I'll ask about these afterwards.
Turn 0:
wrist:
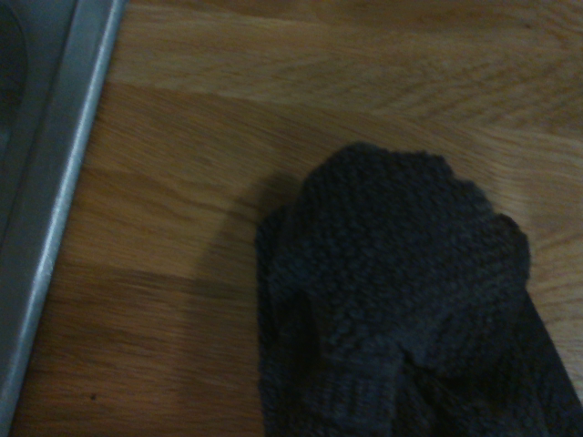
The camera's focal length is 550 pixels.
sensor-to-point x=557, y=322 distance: 24.9 cm
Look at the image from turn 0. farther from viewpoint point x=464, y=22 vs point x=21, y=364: Point x=464, y=22
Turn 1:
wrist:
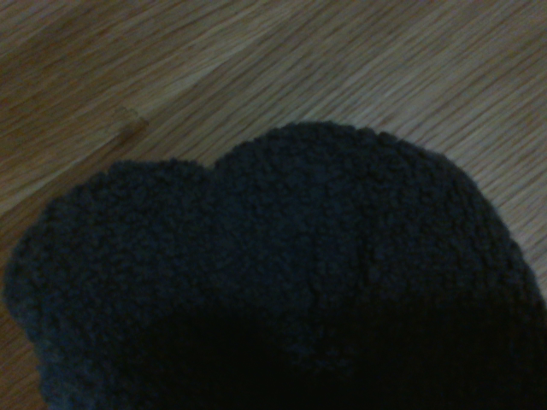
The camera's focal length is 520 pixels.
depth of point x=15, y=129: 17.7 cm
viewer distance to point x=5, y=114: 17.8 cm
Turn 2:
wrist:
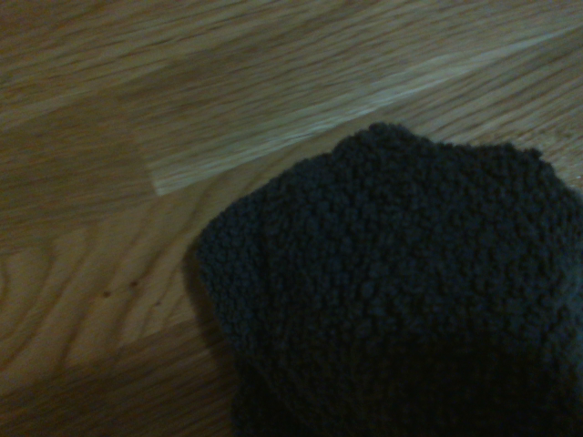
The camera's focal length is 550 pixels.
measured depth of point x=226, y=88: 22.0 cm
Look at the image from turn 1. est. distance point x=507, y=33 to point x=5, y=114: 17.0 cm
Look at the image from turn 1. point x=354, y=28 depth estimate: 17.7 cm
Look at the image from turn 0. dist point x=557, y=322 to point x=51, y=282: 23.4 cm
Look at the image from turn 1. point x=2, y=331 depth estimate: 16.8 cm
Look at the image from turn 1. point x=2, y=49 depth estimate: 18.1 cm
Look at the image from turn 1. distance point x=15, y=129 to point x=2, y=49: 2.9 cm
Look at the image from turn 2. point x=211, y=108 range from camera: 21.8 cm
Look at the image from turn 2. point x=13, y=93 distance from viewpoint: 22.1 cm
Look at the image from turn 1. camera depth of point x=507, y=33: 17.3 cm
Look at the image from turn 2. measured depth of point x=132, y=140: 21.7 cm
